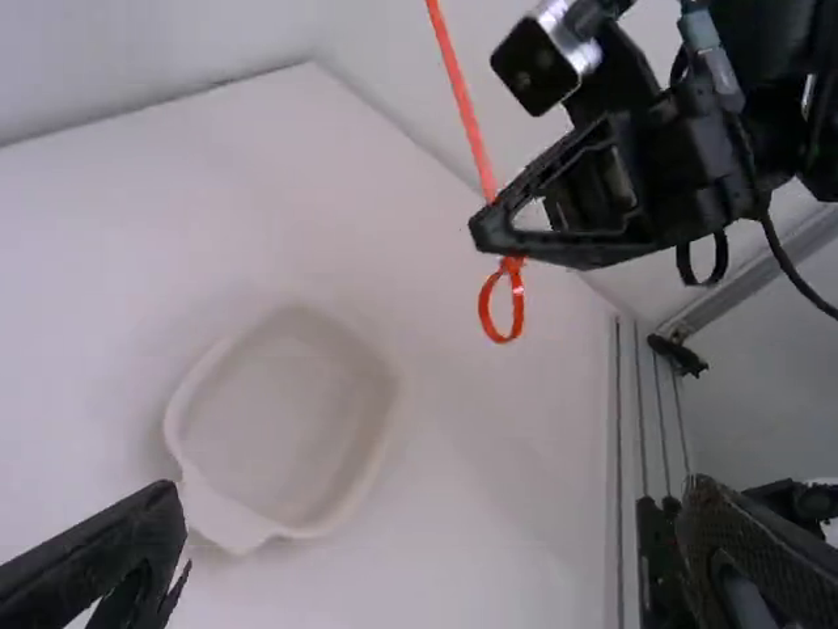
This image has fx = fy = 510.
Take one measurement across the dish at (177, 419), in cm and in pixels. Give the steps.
True size ≈ 14.8 cm
Edges: (203, 355), (351, 504)
Size in the image = √((351 - 203)² + (504 - 355)²) = 210 px
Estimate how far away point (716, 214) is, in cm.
20.9
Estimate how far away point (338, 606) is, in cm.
34.6
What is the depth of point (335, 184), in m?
0.67
